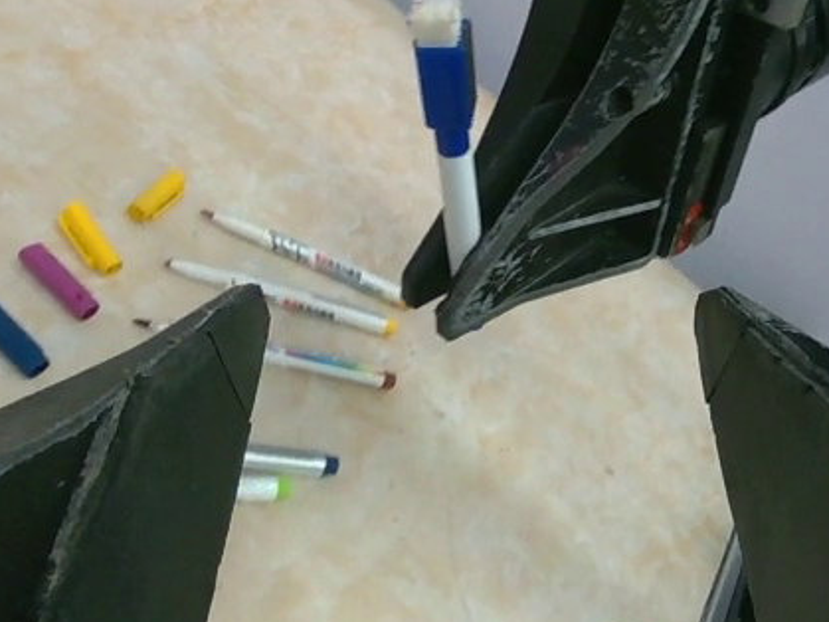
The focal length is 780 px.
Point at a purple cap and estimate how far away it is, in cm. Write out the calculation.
Location: (58, 280)
Opposite edges: (26, 248), (91, 313)
Apparent span = sqrt((91 - 26)^2 + (313 - 248)^2) = 92 px
True span: about 4.3 cm
Distance from the camera = focal length * true span / apparent span = 780 * 4.3 / 92 = 36.5 cm
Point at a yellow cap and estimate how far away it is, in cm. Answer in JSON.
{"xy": [80, 226], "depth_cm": 37.3}
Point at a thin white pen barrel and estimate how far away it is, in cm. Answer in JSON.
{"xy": [461, 214], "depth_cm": 20.6}
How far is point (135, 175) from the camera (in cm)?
43.0
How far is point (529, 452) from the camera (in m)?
0.445
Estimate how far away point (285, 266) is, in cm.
44.4
